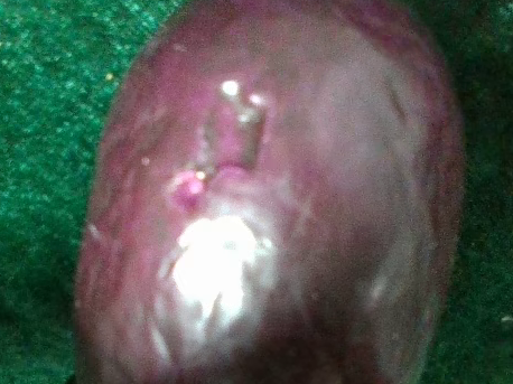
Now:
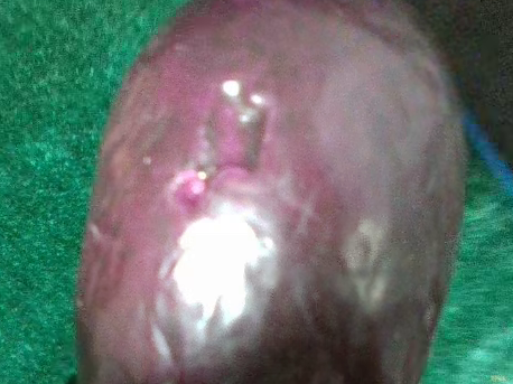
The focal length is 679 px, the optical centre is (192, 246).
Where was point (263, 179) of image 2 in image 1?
moved
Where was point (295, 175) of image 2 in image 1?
moved
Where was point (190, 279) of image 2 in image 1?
moved
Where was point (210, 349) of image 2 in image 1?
moved
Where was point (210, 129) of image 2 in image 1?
moved
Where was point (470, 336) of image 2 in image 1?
out of view
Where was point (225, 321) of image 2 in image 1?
moved
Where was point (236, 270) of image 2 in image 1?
moved
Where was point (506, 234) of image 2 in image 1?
out of view
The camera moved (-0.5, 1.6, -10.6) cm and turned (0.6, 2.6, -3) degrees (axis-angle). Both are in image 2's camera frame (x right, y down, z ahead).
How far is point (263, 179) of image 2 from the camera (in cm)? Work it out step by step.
Match in image 1: it moved, so can't triangulate
Estimated depth ≈ 7.2 cm
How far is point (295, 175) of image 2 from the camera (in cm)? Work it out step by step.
Match in image 1: it moved, so can't triangulate
Estimated depth ≈ 7.2 cm
